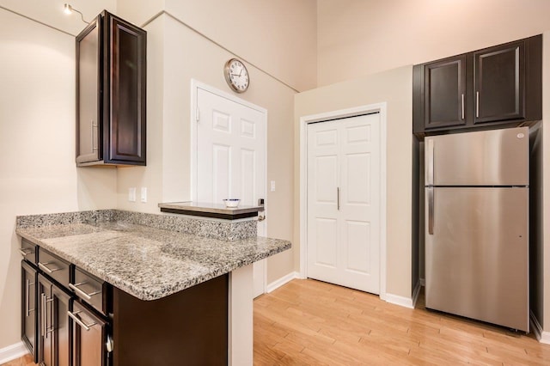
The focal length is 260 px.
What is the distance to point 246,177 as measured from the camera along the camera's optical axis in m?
2.68

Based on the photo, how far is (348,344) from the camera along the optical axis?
2.02m

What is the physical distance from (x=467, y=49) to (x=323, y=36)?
194cm

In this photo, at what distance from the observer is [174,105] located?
2029 millimetres

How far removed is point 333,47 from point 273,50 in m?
1.29

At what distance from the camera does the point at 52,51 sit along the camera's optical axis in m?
2.00

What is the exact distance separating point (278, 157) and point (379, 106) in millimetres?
1269

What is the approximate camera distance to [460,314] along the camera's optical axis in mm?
2365

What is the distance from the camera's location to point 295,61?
353 centimetres

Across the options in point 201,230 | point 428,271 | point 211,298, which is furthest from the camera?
point 428,271

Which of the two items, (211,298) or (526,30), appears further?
(526,30)

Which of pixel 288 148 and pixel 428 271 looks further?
pixel 288 148

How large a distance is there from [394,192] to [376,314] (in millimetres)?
1231

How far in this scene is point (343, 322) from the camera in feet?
7.70

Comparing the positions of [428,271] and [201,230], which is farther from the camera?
[428,271]

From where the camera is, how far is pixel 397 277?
2701mm

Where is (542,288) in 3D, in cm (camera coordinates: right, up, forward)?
(215, -85, 207)

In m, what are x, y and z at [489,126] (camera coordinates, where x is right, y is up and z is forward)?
(1.94, 0.51, 2.34)

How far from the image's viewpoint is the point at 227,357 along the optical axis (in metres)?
1.37

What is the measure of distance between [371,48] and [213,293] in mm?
3717

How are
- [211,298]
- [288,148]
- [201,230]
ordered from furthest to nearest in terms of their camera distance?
[288,148]
[201,230]
[211,298]

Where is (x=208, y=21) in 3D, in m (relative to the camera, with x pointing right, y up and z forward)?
(-0.59, 1.43, 2.27)

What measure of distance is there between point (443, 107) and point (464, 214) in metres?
1.02
